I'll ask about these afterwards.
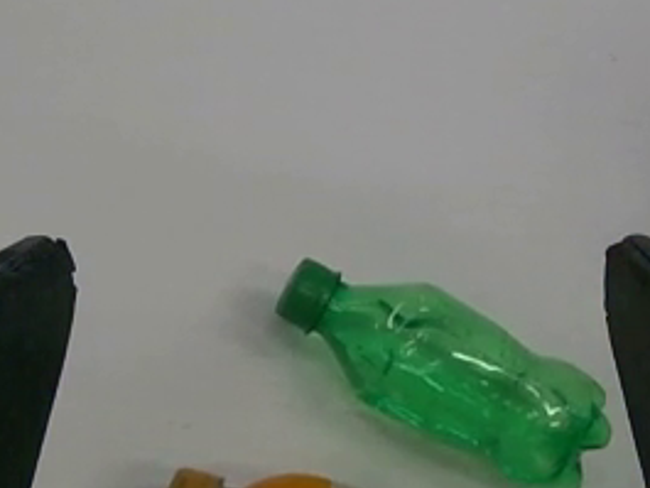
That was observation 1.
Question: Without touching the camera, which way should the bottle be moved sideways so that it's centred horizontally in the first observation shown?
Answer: left

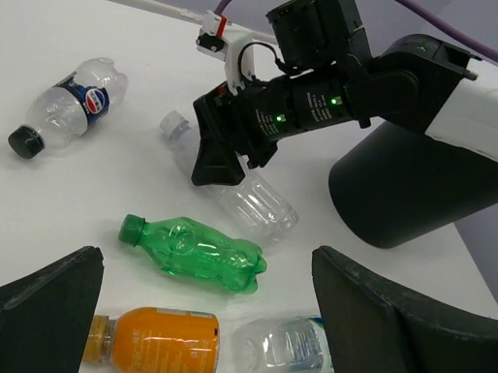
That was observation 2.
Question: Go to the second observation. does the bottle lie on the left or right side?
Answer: left

